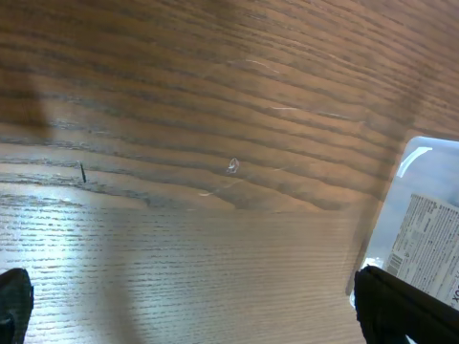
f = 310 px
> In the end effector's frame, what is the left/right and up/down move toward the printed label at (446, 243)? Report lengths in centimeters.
The gripper should go 16.4cm to the right and 6.3cm down.
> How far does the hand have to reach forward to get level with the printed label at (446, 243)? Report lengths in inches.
3.8in or so.
